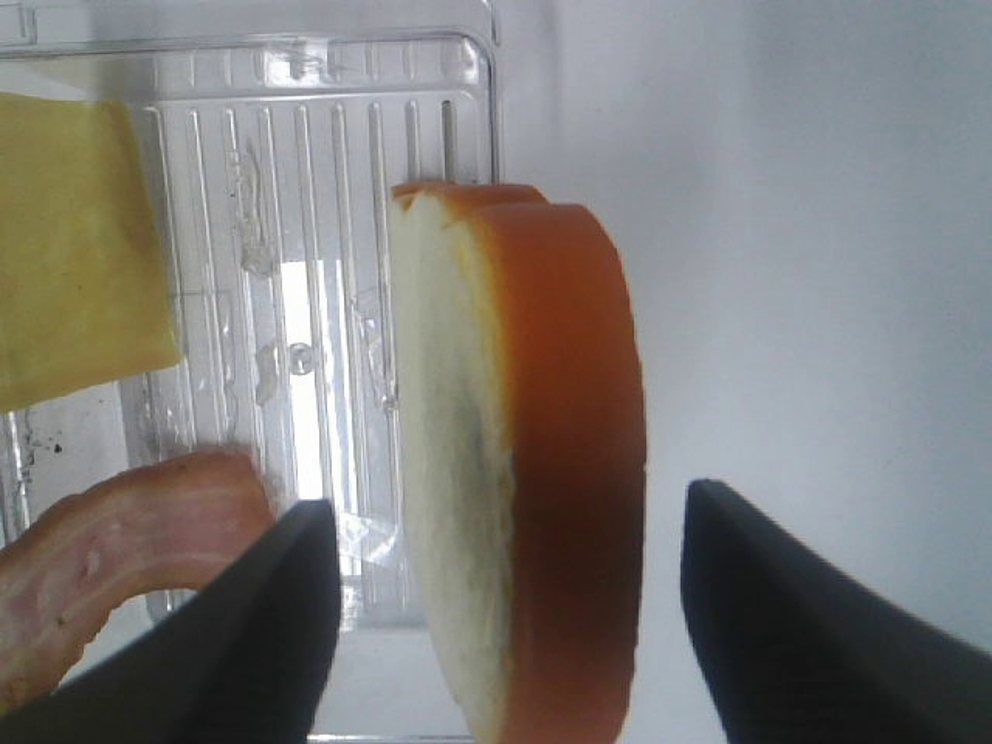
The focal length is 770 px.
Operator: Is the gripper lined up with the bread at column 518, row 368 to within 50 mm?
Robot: yes
